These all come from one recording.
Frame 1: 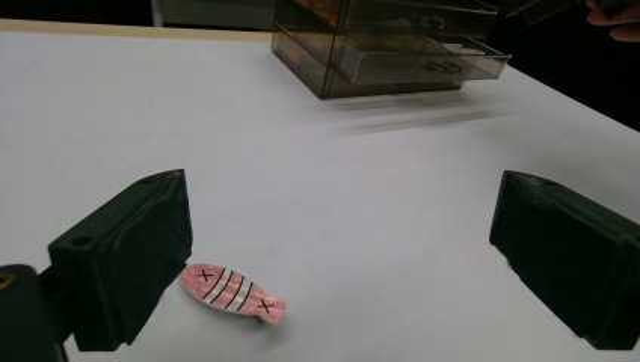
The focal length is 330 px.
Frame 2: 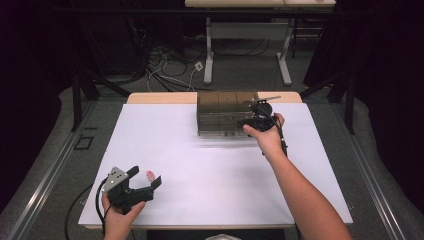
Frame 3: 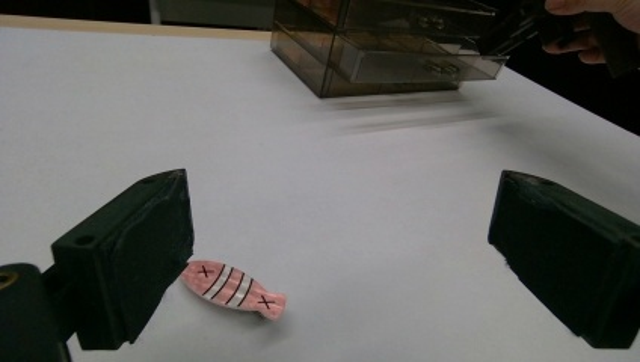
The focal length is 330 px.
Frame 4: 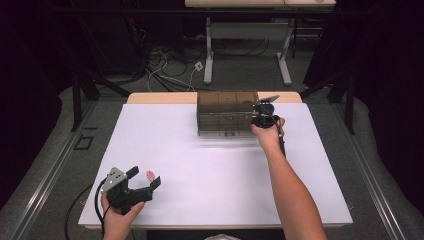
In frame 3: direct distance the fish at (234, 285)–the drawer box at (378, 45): 28.2cm
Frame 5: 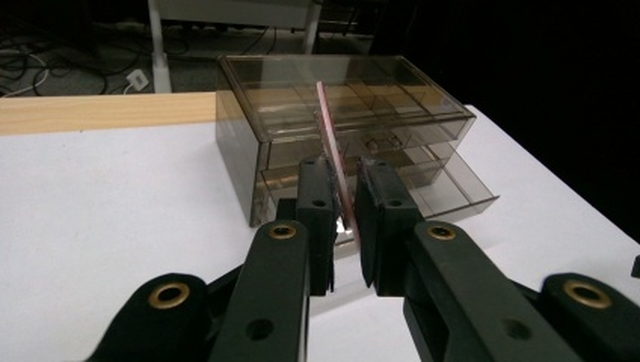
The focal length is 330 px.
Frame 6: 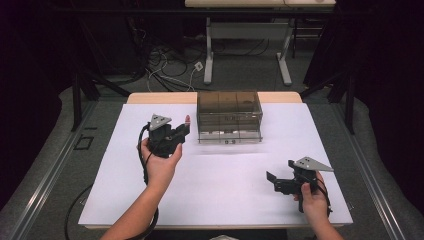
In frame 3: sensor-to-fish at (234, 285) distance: 15.7cm
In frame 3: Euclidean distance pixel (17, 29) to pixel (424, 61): 41.8cm
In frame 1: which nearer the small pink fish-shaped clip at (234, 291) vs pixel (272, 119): the small pink fish-shaped clip at (234, 291)
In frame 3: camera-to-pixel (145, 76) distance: 30.2cm
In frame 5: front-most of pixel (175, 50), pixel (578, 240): pixel (578, 240)
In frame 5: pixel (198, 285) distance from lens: 6.2cm
